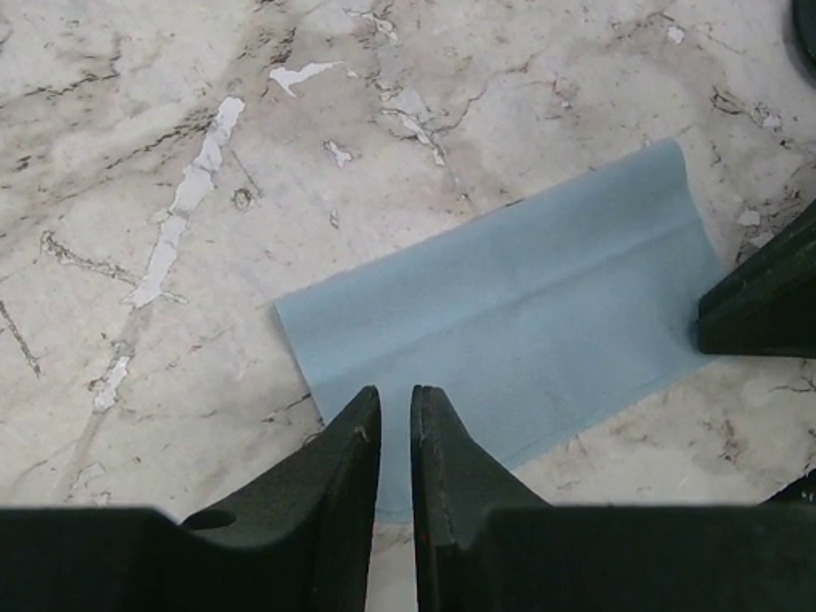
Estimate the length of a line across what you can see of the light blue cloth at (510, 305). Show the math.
Actual span ≈ 6.9 cm
Opposite edges: (475, 220), (564, 438)
Span in the image = sqrt((564 - 475)^2 + (438 - 220)^2) = 235 px
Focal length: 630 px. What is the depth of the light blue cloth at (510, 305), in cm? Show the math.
Depth = focal length * actual span / span in the image = 630 * 6.9 / 235 = 18.5 cm
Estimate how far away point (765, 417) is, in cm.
20.3
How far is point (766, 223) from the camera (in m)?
0.213
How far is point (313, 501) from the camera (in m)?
0.080
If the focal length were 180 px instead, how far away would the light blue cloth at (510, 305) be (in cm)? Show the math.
Depth = focal length * actual span / span in the image = 180 * 6.9 / 235 = 5.3 cm
